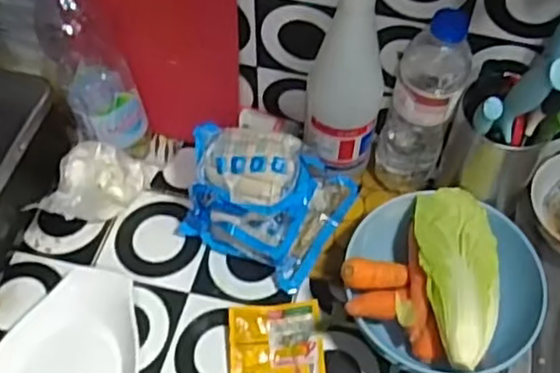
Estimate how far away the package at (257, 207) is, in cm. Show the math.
Edge pixels: (193, 131), (345, 217)
Real size: about 17.3 cm
Size in the image = sqrt((345 - 193)^2 + (217 - 131)^2) = 175 px
Focal length: about 670 px
Distance from the camera = focal length * real size / size in the image = 670 * 17.3 / 175 = 66.2 cm
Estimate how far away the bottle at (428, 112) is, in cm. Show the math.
Edge pixels: (458, 9), (388, 189)
Real size: about 18.7 cm
Size in the image = sqrt((458 - 388)^2 + (189 - 9)^2) = 193 px
Distance from the camera = focal length * real size / size in the image = 670 * 18.7 / 193 = 64.9 cm
